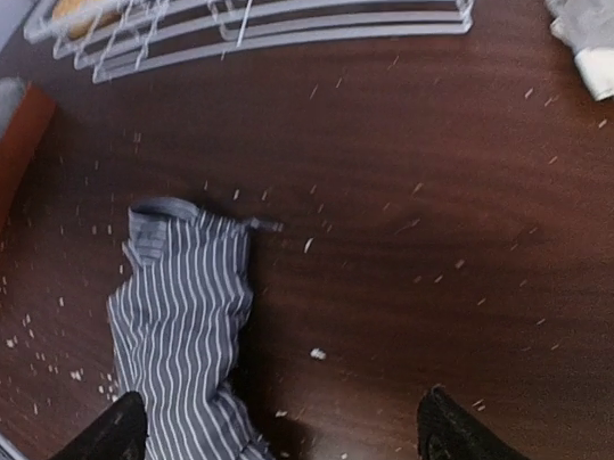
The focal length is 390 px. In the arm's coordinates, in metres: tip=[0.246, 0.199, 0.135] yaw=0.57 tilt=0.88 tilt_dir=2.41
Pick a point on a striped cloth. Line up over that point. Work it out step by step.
Striped cloth: at (178, 315)
Spot straight below the gripper: (351, 392)
Error right in the image ~ -0.099 m
Error up in the image ~ 0.047 m
Image right, in the arm's axes = (cos(yaw), sin(yaw)) = (cos(0.57), sin(0.57)) = (0.842, 0.540)
Image up, in the arm's axes = (-sin(yaw), cos(yaw)) = (-0.540, 0.842)
Move = error right * image right + error up * image up = -0.099 * (0.842, 0.540) + 0.047 * (-0.540, 0.842) = (-0.109, -0.014) m
Target = tip + move = (0.246, 0.199) + (-0.109, -0.014) = (0.137, 0.185) m
Distance to move = sqrt((-0.109)**2 + (-0.014)**2) = 0.110 m
Lined up before moving (within 0.02 m)? 0.110 >= 0.02, so no
